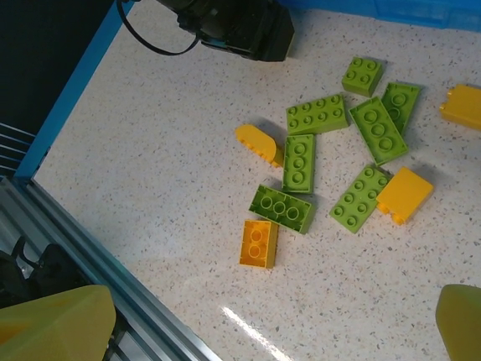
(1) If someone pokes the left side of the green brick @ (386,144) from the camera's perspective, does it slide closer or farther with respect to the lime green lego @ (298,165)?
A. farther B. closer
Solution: A
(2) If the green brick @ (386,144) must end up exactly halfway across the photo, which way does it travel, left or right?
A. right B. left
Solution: B
